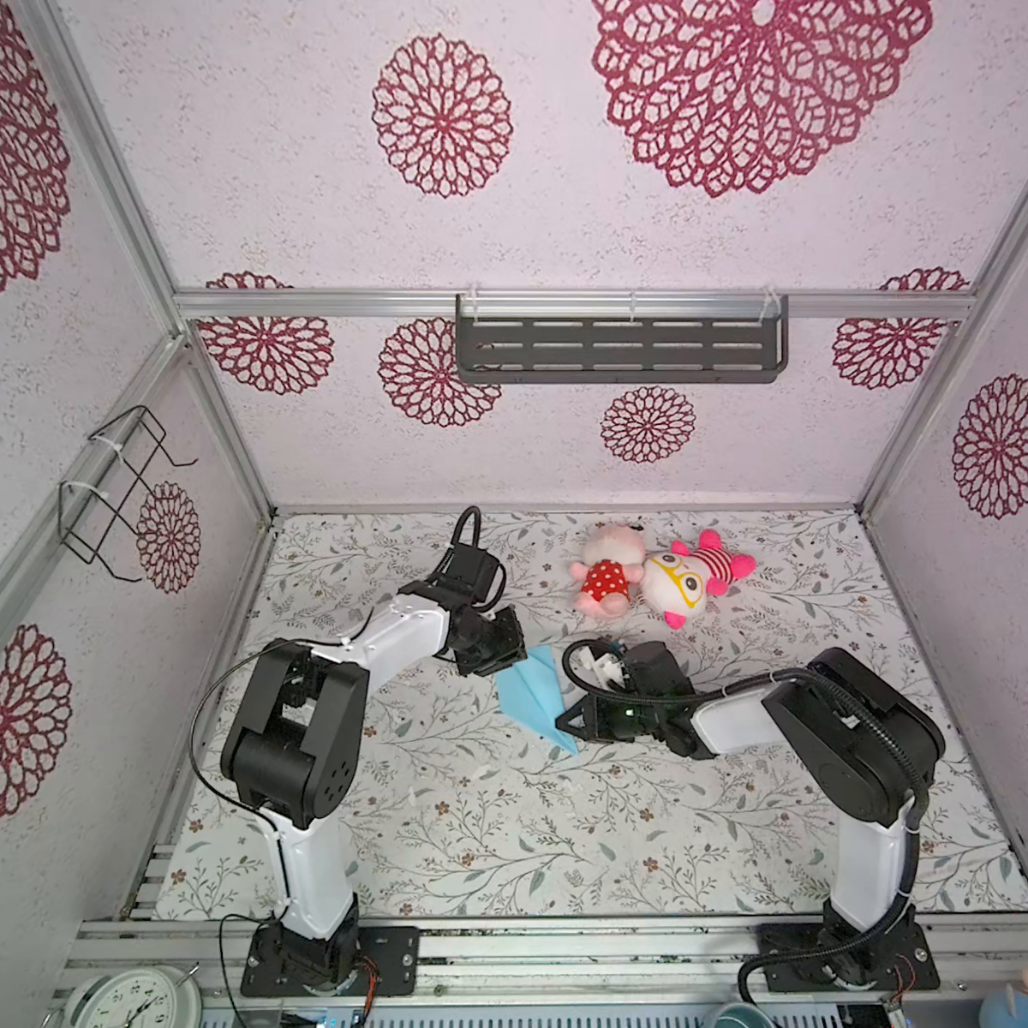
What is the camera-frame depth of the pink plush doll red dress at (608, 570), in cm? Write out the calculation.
True size ≈ 10.9 cm
Edge pixels: (581, 557), (636, 584)
Size in the image = √((636 - 581)² + (584 - 557)²) = 61 px
Focal length ≈ 640 px
Distance = focal length × true size / size in the image = 640 × 10.9 / 61 = 114.4 cm
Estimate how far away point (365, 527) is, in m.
1.215
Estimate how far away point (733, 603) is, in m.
1.104
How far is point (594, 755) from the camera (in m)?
0.924
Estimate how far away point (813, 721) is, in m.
0.536
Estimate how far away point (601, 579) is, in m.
1.054
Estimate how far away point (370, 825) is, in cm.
86.3
